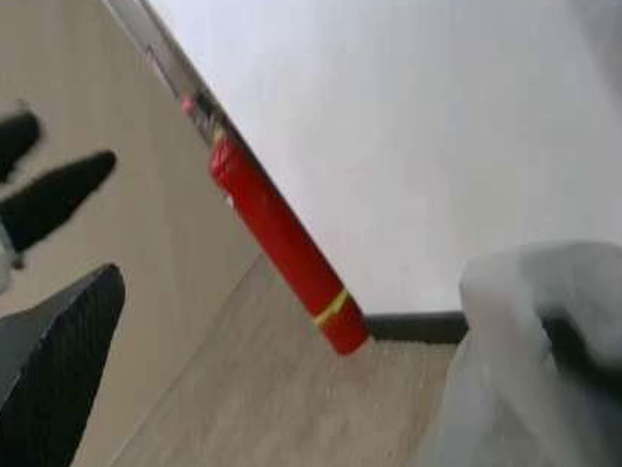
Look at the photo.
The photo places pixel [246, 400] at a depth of 4.1 ft.
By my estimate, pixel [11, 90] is 6.1 ft from the camera.
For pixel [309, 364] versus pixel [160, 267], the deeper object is pixel [160, 267].
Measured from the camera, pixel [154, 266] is 6.8 ft away.
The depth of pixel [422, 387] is 2.5 ft.
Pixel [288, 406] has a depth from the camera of 3.5 ft.
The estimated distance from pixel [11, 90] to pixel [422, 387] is 6.1 ft.
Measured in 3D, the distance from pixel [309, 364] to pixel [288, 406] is 0.3 ft.
